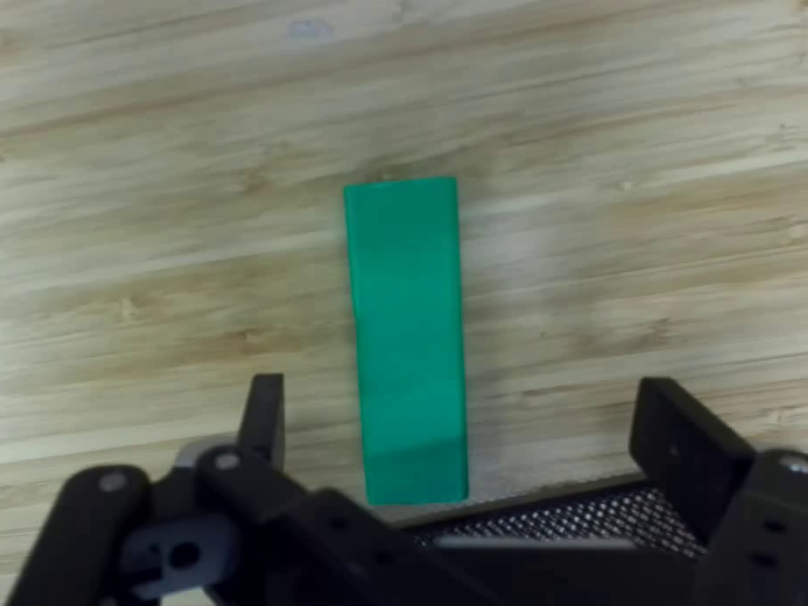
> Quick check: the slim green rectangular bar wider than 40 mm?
no
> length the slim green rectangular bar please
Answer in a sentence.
The object referred to as the slim green rectangular bar is roughly 87 mm long.
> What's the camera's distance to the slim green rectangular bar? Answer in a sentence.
Relative to the camera, the slim green rectangular bar sits at a depth of 162 mm.
